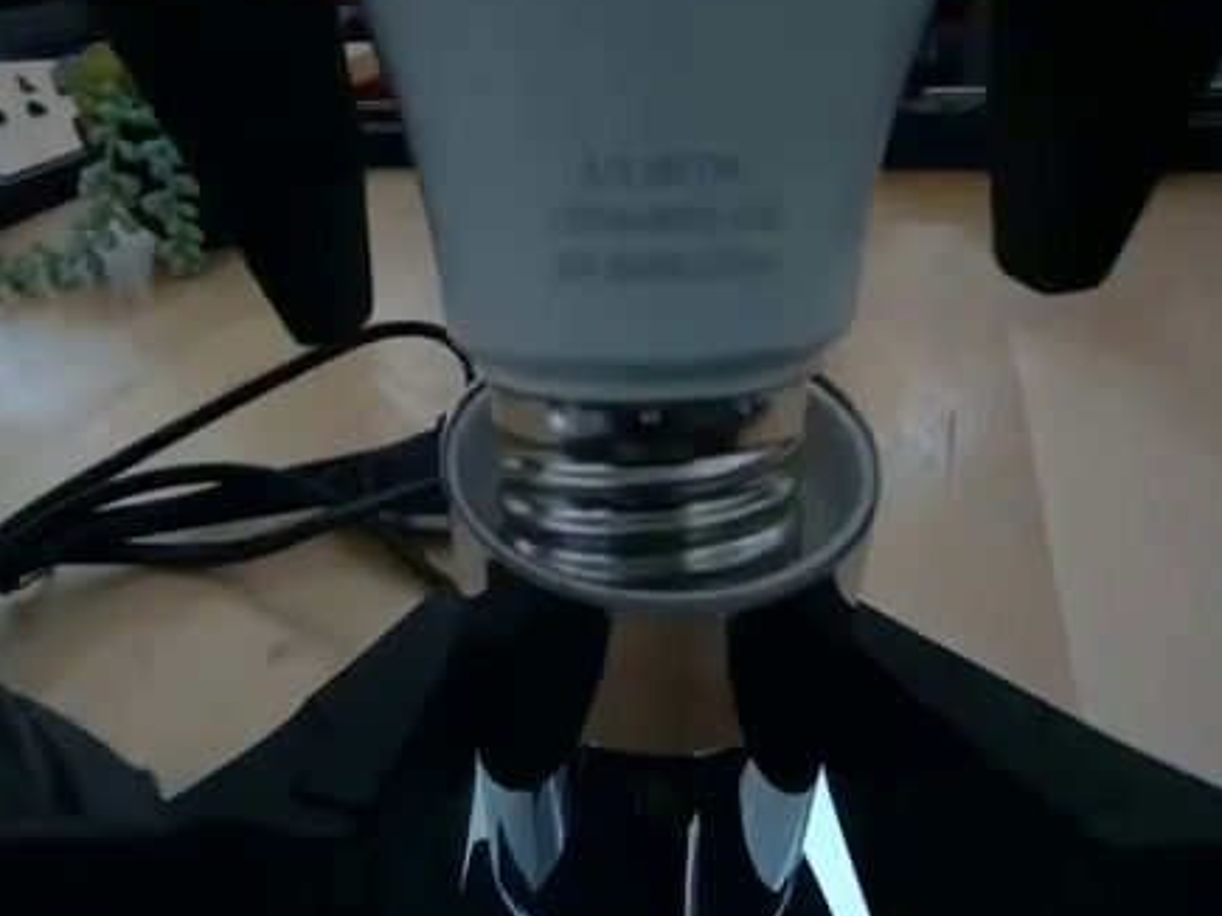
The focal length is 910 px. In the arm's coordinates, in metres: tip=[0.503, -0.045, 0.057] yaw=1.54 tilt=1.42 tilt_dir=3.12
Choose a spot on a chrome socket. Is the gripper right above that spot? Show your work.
Chrome socket: at (641, 788)
Spot straight below the gripper: (646, 894)
Error right in the picture ≈ -0.002 m
Error up in the picture ≈ -0.024 m, after correcting for the viewing angle (in raw pixels, the point is above the landing spot)
Picture right, in the arm's axes = (cos(yaw), sin(yaw)) = (cos(1.54), sin(1.54)) = (0.031, 1.000)
Picture up, in the arm's axes = (-sin(yaw), cos(yaw)) = (-1.000, 0.031)
Move = error right * picture right + error up * picture up = -0.002 * (0.031, 1.000) + (-0.024) * (-1.000, 0.031) = (0.024, -0.003) m
Goal = tip + move = (0.503, -0.045) + (0.024, -0.003) = (0.527, -0.048) m
Distance to move = sqrt(0.024^2 + (-0.003)^2) = 0.024 m
Lined up (within 0.02 m)? 0.024 >= 0.02, so no
